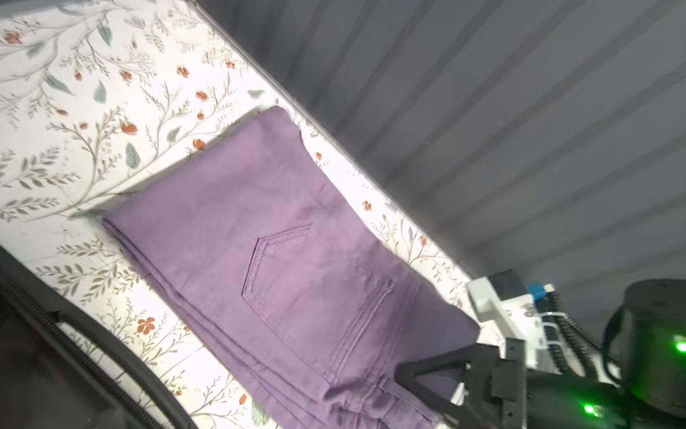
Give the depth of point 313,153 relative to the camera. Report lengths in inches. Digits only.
18.8
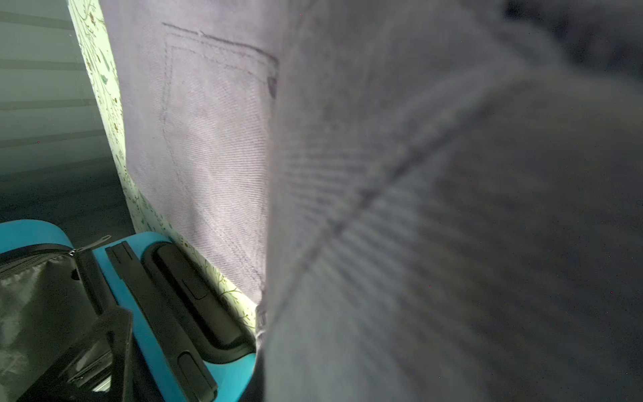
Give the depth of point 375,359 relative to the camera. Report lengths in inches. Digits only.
2.4
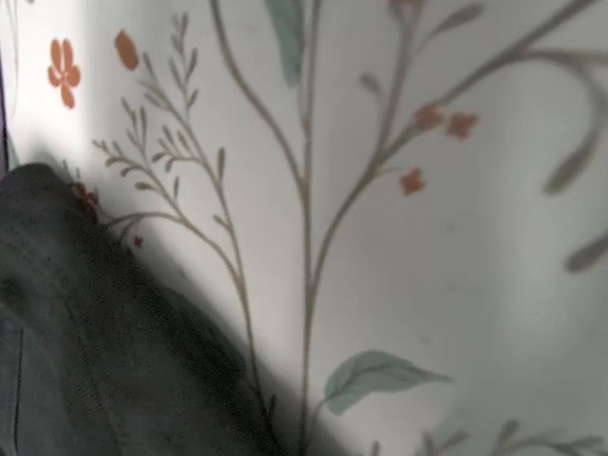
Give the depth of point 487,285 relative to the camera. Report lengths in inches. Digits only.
3.1
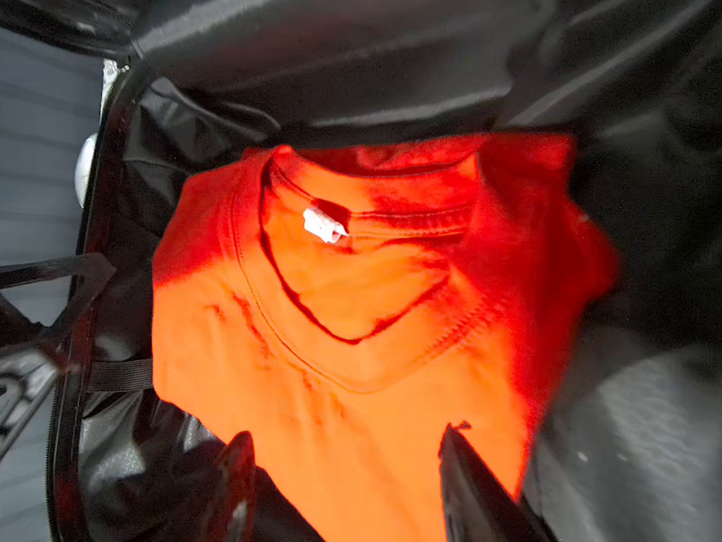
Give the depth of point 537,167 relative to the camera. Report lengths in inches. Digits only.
5.3
